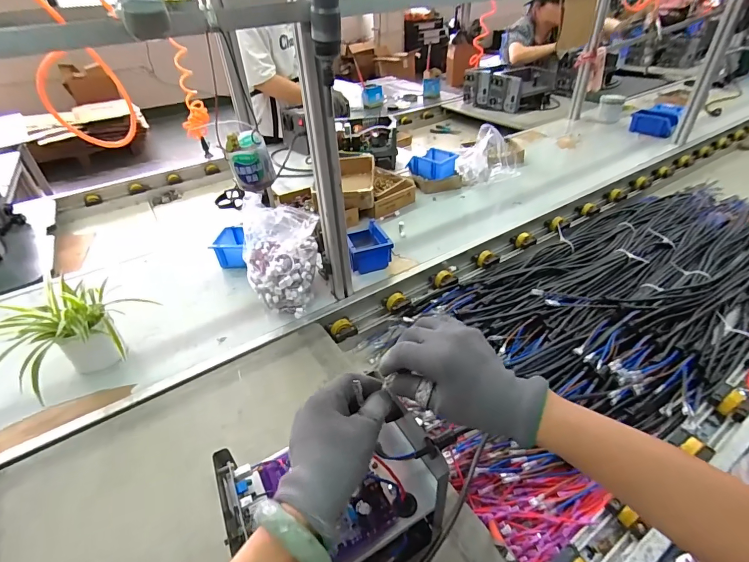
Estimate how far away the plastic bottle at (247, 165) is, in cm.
59.7
